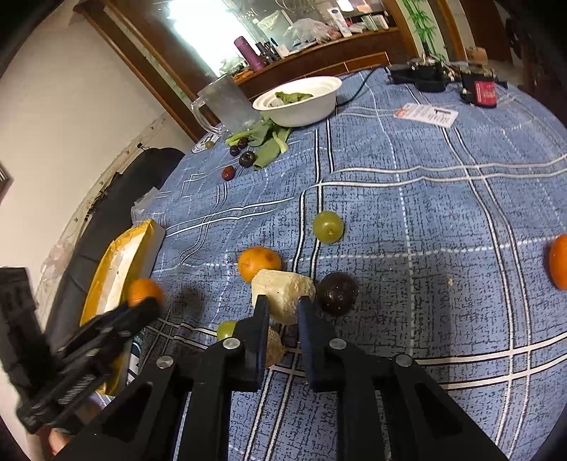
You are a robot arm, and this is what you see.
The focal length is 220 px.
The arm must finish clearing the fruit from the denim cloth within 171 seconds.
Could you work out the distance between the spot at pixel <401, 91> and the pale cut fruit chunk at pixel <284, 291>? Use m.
roughly 0.370 m
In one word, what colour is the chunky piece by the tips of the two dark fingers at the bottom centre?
Cream
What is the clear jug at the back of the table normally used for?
It is used for holding and pouring drinks.
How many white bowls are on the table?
One bowl
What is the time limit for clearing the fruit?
171 seconds
